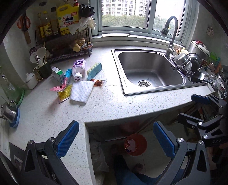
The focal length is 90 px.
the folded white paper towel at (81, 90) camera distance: 0.319 m.
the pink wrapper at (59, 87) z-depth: 0.288 m.
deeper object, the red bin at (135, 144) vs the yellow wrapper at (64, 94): The red bin.
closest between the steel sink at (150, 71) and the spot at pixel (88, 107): The spot at pixel (88, 107).
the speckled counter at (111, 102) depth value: 0.309 m.
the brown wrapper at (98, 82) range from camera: 0.353 m.
